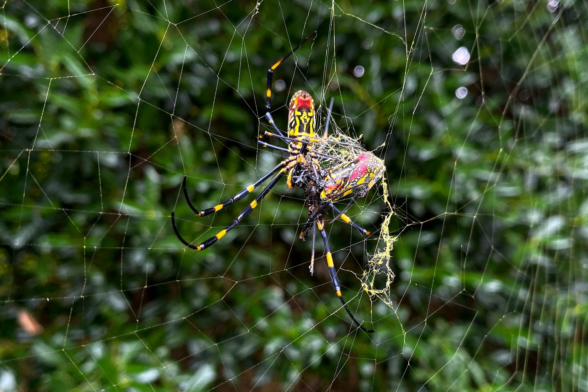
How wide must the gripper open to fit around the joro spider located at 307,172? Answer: The real-world width of the joro spider located at 307,172 is close to 4.8cm.
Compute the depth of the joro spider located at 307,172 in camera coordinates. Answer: Relative to the camera, the joro spider located at 307,172 sits at a depth of 8.7cm.
